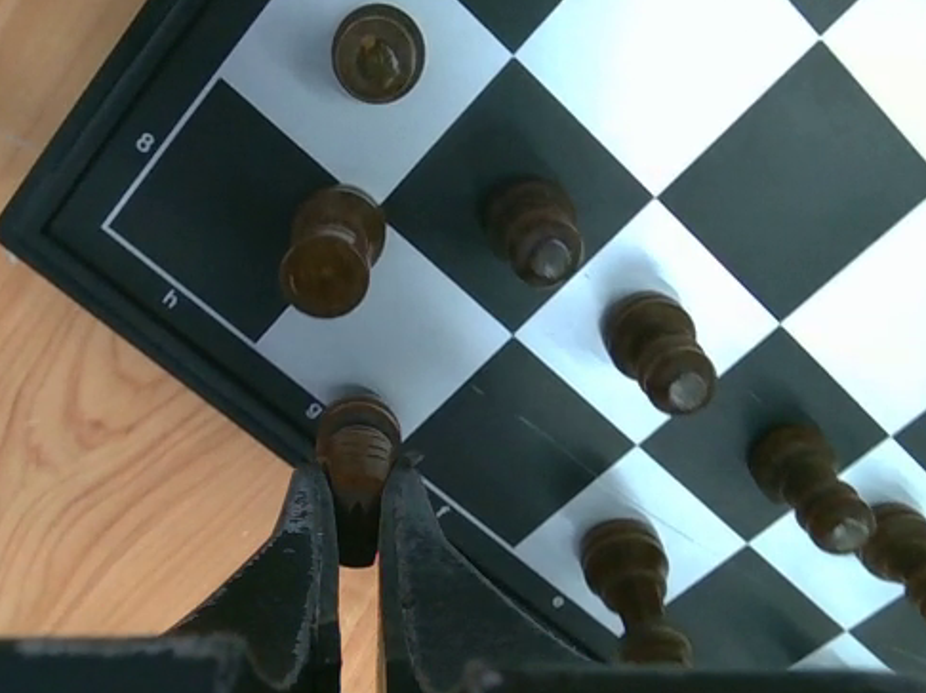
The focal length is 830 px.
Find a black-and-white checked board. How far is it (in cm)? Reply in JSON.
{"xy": [835, 107], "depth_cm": 13.9}
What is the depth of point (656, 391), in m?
0.136
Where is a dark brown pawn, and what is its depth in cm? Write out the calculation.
Position in the image: (791, 455)
Endpoints: (764, 435), (866, 537)
Size in pixels = sqrt((866 - 764)^2 + (537 - 435)^2) = 144 px
Real size: about 2.7 cm
Depth = focal length * real size / size in pixels = 830 * 2.7 / 144 = 15.6 cm
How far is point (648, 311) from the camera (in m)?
0.149
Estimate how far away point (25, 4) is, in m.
0.156
